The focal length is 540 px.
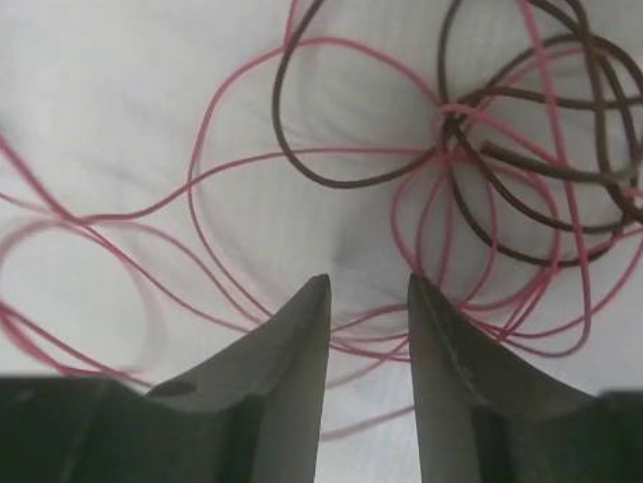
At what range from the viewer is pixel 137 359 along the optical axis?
0.206 metres

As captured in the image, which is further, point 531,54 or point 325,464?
point 325,464

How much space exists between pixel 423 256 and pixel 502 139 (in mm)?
38

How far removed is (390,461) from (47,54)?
16.7cm

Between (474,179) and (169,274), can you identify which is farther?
(169,274)

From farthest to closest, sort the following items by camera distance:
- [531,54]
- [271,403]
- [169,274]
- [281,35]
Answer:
[169,274] > [281,35] > [531,54] > [271,403]

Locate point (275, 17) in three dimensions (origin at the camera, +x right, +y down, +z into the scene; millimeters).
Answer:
(-11, -57, 137)

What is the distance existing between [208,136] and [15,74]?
71 mm

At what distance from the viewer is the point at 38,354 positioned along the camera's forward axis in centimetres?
22.8

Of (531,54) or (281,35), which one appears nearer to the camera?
(531,54)

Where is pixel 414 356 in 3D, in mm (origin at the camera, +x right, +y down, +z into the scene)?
(22, 27, 124)

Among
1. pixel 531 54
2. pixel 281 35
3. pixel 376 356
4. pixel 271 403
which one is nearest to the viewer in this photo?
pixel 271 403

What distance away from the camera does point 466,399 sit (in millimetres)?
69

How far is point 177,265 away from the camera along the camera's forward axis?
7.11 inches

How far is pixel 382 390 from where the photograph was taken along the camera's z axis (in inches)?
6.57

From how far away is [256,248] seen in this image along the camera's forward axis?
16.6 cm

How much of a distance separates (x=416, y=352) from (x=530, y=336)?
0.131 feet

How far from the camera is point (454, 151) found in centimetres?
13.0

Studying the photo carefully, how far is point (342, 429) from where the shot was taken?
0.589 feet

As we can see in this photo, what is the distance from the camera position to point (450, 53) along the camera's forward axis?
4.83 inches

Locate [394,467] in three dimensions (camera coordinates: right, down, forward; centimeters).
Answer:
(2.4, 7.4, 17.6)

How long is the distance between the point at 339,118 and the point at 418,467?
0.113 meters

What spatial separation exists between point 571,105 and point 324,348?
7.8cm
